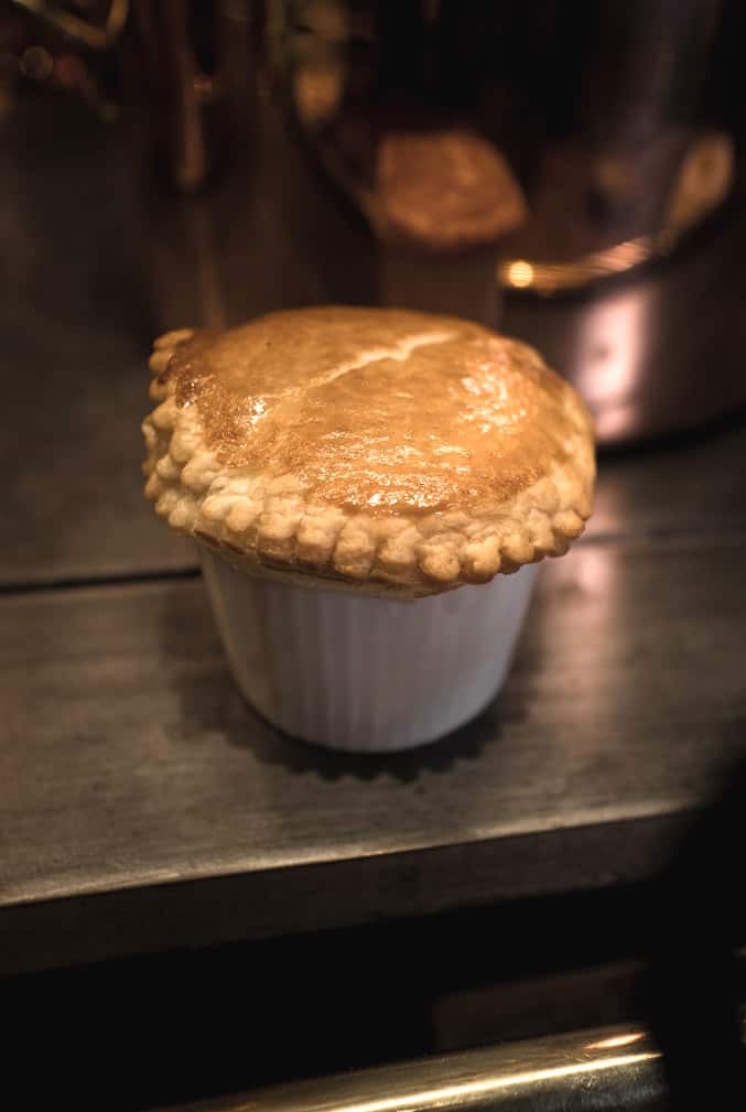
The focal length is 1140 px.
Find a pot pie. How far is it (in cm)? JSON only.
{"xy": [366, 447], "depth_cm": 29.5}
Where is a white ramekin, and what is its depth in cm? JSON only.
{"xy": [366, 655], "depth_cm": 31.3}
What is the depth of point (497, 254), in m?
0.418
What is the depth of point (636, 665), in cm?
38.1
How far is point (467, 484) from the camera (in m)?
0.291
